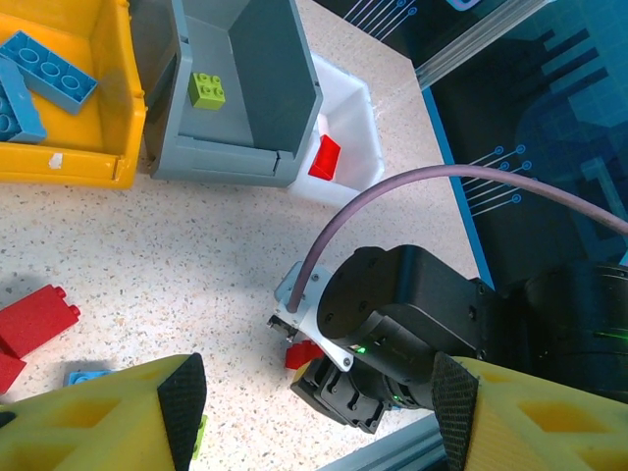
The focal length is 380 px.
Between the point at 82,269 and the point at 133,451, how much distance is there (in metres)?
0.28

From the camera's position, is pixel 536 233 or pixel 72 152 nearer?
pixel 72 152

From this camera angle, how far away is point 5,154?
0.25 m

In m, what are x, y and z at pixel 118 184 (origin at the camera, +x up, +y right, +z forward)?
(0.041, -0.160, 0.310)

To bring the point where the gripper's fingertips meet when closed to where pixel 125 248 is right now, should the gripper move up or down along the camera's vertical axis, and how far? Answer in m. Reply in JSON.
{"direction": "up", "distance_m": 0.022}

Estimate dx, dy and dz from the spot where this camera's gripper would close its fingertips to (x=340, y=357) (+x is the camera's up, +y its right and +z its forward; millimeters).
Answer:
(-56, 18, 187)

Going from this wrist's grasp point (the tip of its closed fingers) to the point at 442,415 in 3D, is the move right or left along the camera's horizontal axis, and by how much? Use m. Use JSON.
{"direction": "right", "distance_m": 0.028}

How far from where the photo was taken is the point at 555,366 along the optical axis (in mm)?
172

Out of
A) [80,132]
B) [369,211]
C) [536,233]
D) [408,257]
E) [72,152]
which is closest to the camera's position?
[408,257]

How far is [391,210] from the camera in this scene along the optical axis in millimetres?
613

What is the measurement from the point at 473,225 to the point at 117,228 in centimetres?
71.2

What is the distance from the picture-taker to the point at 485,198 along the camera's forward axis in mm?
813

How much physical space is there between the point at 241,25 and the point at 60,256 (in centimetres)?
35.3

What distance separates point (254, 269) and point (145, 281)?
0.11 m

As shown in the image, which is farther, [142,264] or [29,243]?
[142,264]

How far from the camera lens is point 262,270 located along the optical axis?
41.1cm

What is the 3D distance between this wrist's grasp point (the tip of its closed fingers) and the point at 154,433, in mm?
39

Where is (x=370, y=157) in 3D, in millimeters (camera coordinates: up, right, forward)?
(101, 74, 500)

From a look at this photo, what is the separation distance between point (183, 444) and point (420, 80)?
969 millimetres

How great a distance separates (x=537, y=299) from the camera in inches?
7.79

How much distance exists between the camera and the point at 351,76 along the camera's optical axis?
1.698 feet

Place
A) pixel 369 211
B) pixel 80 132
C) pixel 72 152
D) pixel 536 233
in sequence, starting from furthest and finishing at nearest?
pixel 536 233
pixel 369 211
pixel 80 132
pixel 72 152

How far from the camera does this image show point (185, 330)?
335 millimetres

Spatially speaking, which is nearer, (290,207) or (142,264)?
(142,264)

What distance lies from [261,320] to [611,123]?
0.69m

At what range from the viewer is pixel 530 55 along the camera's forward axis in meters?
0.76

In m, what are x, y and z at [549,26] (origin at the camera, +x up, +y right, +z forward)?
(0.405, 0.460, 0.736)
